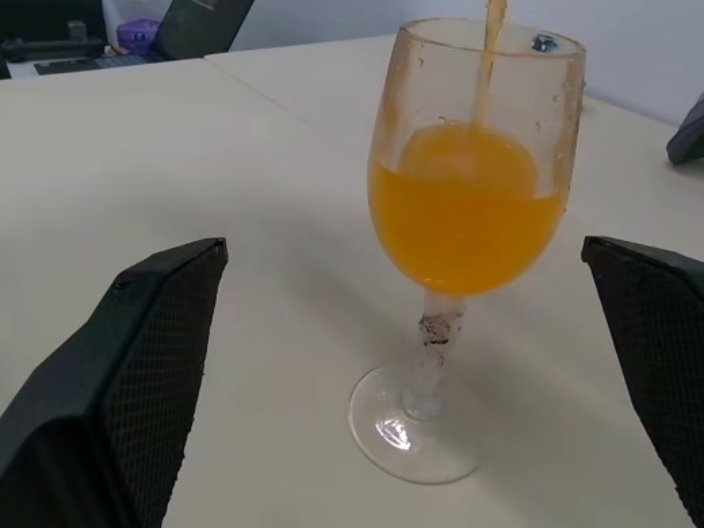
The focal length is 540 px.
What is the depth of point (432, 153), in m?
0.166
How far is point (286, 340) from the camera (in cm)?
29.2
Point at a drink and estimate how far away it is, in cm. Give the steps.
Location: (462, 222)
Endpoints: (386, 249), (535, 165)
Size in the image = √((535 - 386)² + (249 - 165)²) = 171 px
Physical size ≈ 5.7 cm
Distance from the camera = focal length × physical size / size in the image = 540 × 5.7 / 171 = 18.0 cm
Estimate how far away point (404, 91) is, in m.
0.168
